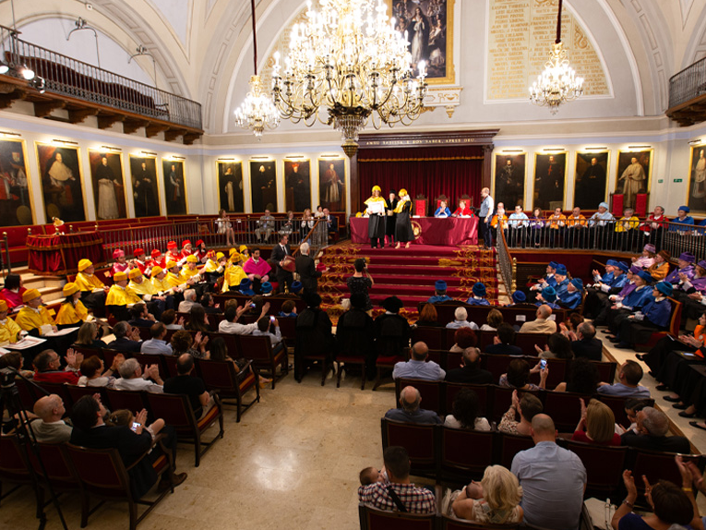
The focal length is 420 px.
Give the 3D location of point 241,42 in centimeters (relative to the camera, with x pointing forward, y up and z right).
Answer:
(1663, 874, -439)

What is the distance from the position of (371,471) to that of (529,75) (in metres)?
15.6

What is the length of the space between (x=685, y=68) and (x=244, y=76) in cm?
1516

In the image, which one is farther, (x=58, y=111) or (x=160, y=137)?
(x=160, y=137)

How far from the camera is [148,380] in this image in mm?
4532

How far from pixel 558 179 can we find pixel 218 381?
14.0 m

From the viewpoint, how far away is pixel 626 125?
562 inches

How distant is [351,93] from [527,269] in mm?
7936

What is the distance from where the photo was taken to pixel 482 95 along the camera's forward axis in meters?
15.1

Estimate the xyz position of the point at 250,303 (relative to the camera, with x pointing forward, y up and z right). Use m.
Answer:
(6.82, -0.62, -1.65)

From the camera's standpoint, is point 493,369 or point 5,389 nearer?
point 5,389

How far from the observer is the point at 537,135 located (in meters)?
14.8

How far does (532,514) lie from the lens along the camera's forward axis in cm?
271

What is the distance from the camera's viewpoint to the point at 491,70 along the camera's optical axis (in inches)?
587

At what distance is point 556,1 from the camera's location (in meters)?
14.0

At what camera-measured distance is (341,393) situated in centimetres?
597

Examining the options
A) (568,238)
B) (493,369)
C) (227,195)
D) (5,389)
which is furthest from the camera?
(227,195)

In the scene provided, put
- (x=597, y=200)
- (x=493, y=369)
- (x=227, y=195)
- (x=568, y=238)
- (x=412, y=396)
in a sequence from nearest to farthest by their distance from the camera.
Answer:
1. (x=412, y=396)
2. (x=493, y=369)
3. (x=568, y=238)
4. (x=597, y=200)
5. (x=227, y=195)

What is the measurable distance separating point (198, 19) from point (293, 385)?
15.2 m

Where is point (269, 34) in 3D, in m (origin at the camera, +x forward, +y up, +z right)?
(16.25, 8.88, -3.23)

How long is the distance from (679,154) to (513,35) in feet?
22.7

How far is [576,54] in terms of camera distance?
1430cm

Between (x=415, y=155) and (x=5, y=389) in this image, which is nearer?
(x=5, y=389)
